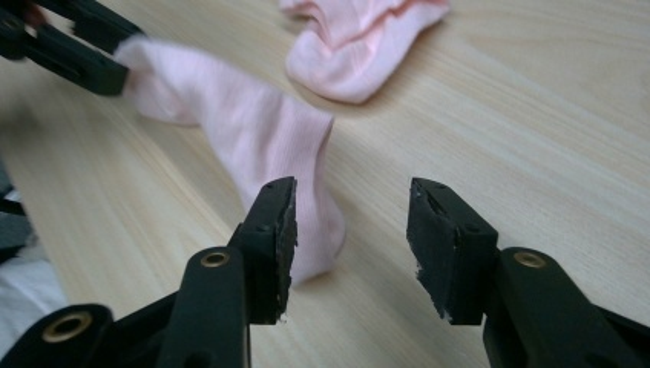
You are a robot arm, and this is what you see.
What's the difference between how far pixel (x=140, y=137) is and how far pixel (x=167, y=229) is from the camera?
=> 3.4 cm
From where this photo was taken, how far away is pixel (x=252, y=42)?
=> 21.9 cm
How much extra distance from the camera does pixel (x=459, y=36) have compared with pixel (x=422, y=207)?
=> 9.1 cm
What distance is pixel (x=186, y=37) from the camera at?
=> 23.9 cm
Please estimate how far pixel (x=140, y=137) lies from pixel (x=459, y=36).
=> 19.7 cm
How far off is pixel (x=45, y=241) from whoever took this picture?
=> 19.1 cm
